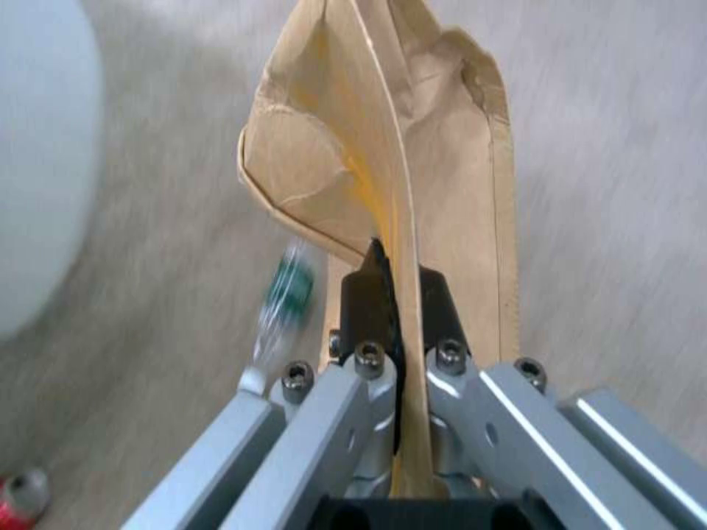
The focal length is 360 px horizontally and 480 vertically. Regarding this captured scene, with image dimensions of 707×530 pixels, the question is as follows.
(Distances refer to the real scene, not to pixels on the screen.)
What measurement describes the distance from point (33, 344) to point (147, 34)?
2.499ft

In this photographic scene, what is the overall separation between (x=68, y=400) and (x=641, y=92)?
3.596 ft

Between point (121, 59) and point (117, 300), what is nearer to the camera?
point (117, 300)

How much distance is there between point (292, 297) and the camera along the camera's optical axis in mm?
508

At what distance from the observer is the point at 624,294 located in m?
0.525

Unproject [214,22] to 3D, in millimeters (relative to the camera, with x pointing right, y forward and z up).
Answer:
(-399, 1029, 522)

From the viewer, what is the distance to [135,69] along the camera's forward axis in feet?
3.106

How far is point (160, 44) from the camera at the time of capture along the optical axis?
99.9 cm

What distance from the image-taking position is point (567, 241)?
0.575 metres

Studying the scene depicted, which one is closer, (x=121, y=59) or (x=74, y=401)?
(x=74, y=401)

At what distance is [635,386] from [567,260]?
0.159 meters

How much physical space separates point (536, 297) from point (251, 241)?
468 millimetres

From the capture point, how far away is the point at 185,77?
2.967 ft

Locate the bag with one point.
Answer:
(442, 177)

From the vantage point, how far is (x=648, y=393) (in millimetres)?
458

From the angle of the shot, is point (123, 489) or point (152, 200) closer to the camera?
point (123, 489)

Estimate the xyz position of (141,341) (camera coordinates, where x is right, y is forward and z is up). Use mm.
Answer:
(-329, 556, -91)

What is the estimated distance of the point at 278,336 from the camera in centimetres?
49.4
